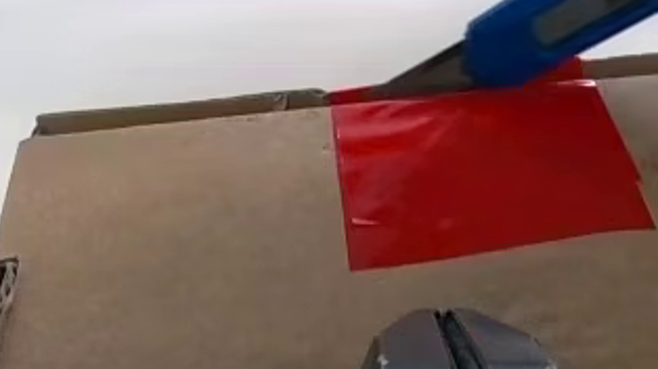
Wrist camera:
Longest visible extent of the tape seen at 483,175?
(A) 0.046 metres
(B) 0.078 metres
A
